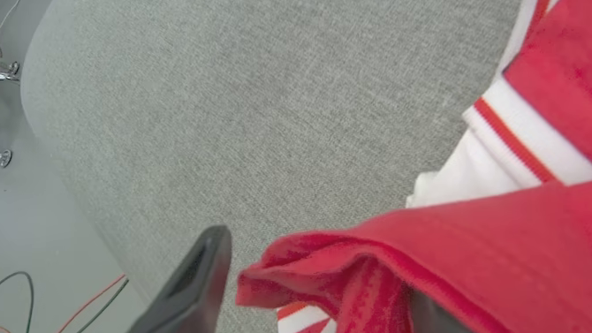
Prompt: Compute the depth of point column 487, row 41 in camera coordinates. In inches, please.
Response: Approximately 6.4 in.

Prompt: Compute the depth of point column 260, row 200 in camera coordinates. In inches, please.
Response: Approximately 7.9 in.

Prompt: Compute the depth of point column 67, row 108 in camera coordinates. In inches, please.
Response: Approximately 13.1 in.

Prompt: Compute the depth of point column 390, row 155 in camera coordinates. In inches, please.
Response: Approximately 6.6 in.

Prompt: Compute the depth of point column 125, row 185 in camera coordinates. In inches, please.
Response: Approximately 10.7 in.

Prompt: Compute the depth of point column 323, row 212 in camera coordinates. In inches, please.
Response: Approximately 7.0 in.

